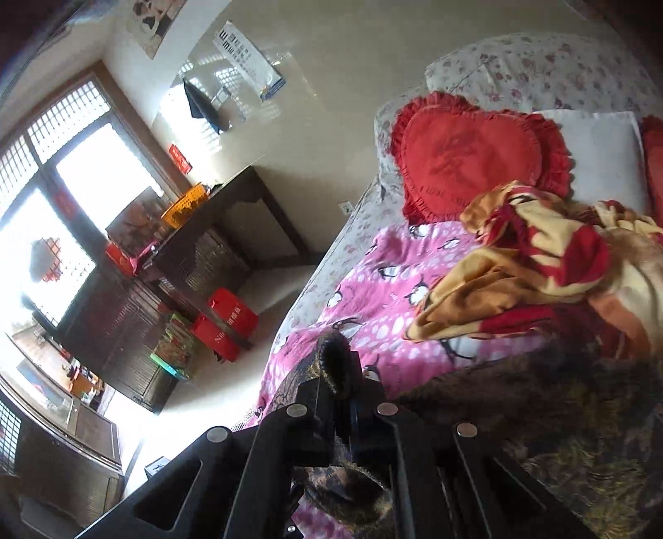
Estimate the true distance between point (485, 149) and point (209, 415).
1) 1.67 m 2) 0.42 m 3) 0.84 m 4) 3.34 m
1
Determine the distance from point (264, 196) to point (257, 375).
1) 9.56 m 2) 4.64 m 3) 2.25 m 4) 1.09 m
4
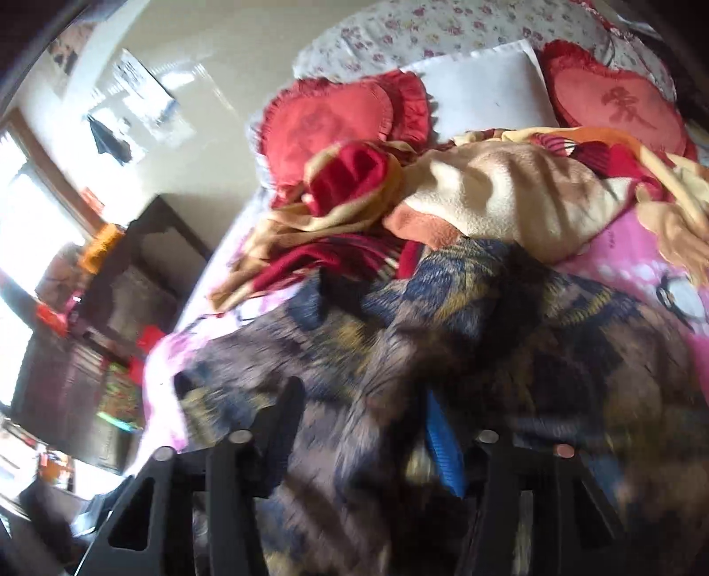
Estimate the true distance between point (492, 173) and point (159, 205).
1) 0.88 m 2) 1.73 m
2
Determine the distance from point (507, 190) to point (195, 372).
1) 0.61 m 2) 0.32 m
2
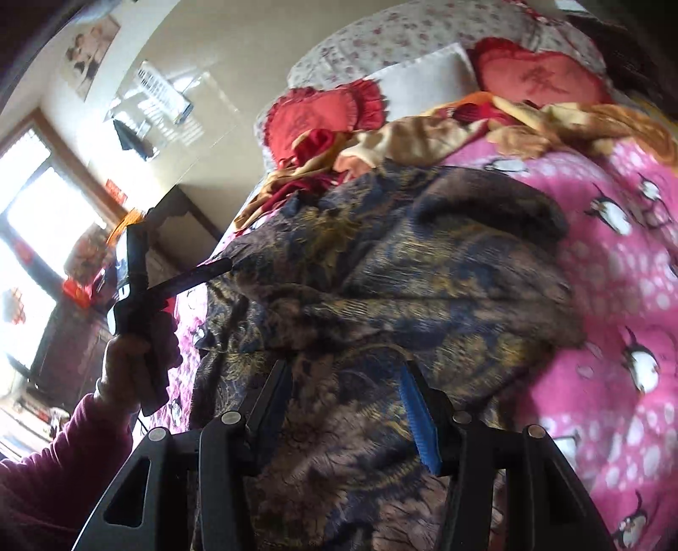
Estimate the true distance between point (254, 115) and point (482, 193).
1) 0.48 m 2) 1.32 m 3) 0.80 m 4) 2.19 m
2
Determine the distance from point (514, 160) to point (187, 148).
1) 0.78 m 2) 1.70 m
2
